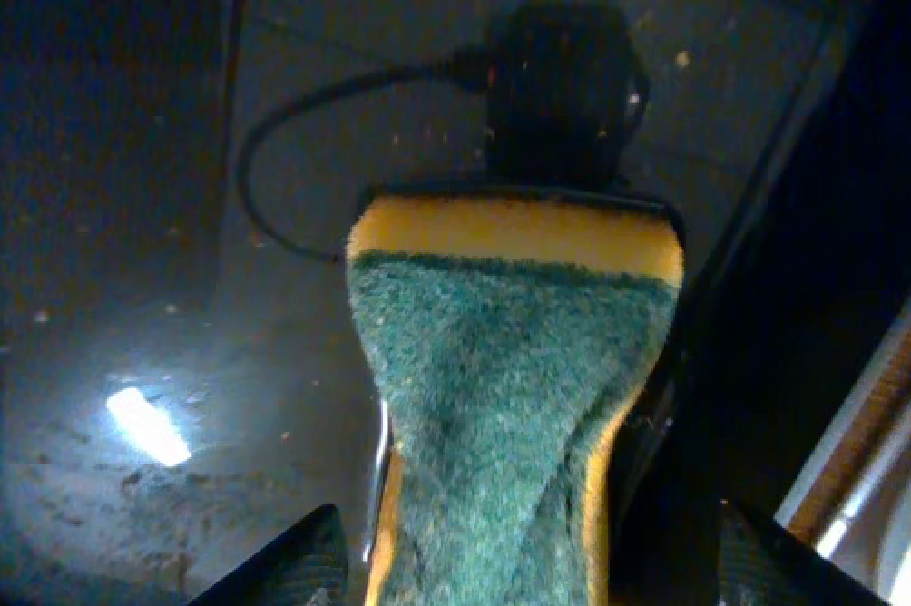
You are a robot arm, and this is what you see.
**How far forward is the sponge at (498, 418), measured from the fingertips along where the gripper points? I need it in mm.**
12

